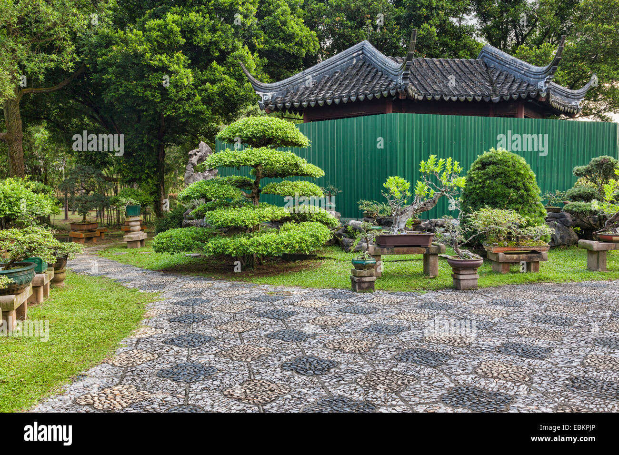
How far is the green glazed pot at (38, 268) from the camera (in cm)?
582.8
